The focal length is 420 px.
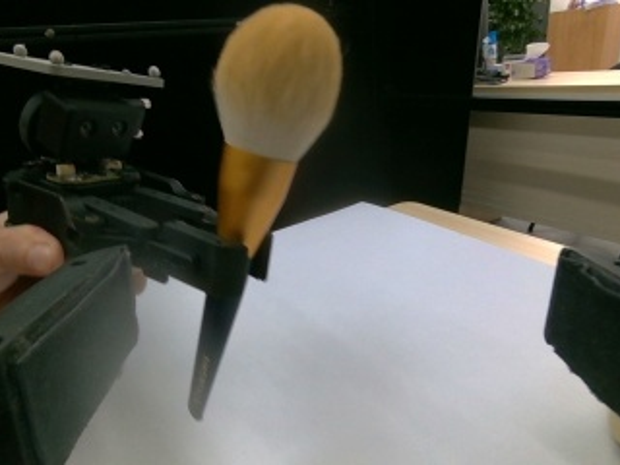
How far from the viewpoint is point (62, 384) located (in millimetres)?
62

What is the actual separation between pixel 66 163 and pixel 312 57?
5.39 inches

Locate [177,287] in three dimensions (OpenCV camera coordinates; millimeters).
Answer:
(-152, 63, 478)

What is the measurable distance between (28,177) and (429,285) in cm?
35.9

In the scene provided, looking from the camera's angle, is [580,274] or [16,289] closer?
[580,274]

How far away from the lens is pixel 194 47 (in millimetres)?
1226

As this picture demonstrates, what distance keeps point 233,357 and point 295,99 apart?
26.9 cm

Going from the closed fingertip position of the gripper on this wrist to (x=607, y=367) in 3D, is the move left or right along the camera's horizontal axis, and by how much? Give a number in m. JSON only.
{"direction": "right", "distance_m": 0.047}

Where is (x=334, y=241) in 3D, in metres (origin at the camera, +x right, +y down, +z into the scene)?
(0.032, 0.011, 0.560)

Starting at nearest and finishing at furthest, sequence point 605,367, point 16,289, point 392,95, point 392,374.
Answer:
point 605,367
point 16,289
point 392,374
point 392,95

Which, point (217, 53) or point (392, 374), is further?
point (217, 53)

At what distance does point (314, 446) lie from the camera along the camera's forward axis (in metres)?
0.268

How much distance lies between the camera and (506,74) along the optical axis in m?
1.797

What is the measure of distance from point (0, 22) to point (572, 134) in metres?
1.633

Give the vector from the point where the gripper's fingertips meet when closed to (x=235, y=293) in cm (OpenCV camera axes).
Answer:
(-3.7, 1.9, 5.8)

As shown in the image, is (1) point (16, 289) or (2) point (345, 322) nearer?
(1) point (16, 289)

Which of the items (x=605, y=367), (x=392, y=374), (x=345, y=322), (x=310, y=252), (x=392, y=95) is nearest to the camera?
(x=605, y=367)

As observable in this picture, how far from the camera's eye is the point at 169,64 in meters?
1.196

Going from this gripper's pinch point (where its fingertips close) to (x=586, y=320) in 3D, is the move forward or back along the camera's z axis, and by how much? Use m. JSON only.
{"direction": "back", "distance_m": 0.032}

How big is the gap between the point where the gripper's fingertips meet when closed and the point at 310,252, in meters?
0.421

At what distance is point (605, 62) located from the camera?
3.381m

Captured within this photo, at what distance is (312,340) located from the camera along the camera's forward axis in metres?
0.369

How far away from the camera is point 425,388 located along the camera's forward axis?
305mm

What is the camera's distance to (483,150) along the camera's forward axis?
1.660m

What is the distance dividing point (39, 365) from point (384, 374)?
11.60 inches

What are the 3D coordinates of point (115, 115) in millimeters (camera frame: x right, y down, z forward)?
(-99, -60, 211)

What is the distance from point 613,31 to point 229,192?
13.936 ft
